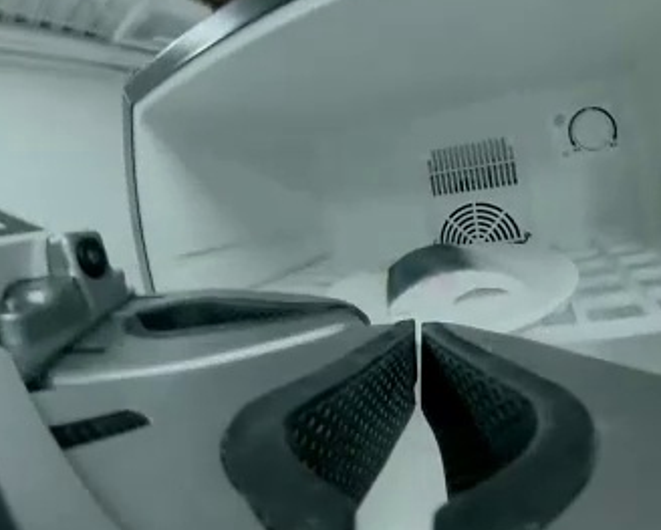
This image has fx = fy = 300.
Where along the depth axis is the point at column 557, row 398, counting from the camera (meters)? Leave out the unit. -> 0.056
I want to know how far the point at column 456, row 158 is from the camera. [meters] Leave out the unit. -> 0.300
Give the depth of the point at column 589, row 206 relative to the camera. [meters] Leave out the unit. -> 0.244
The point at column 573, row 89 — depth (meters)? Leave out the unit. -> 0.207
Tell me how far it is between the point at column 589, row 206 and the point at column 557, row 398. [meters] Leave out the unit. -> 0.302
i need the depth for the point at column 452, row 333
[meters] Leave out the unit. -> 0.096
Guess how far the point at column 510, row 162 is from the lens. [meters] Leave out the unit. -> 0.271
